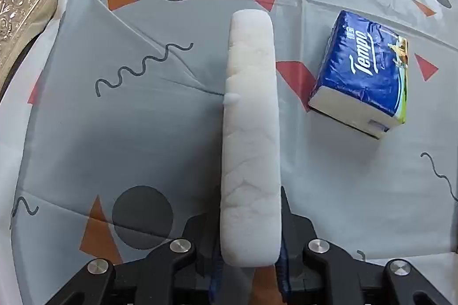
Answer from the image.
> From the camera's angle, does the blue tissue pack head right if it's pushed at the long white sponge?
no
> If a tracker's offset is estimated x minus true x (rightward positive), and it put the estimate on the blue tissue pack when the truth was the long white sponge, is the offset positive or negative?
positive
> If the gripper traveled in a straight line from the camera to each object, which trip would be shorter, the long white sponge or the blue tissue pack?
the long white sponge
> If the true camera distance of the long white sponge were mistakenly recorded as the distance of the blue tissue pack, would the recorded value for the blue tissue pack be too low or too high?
too low
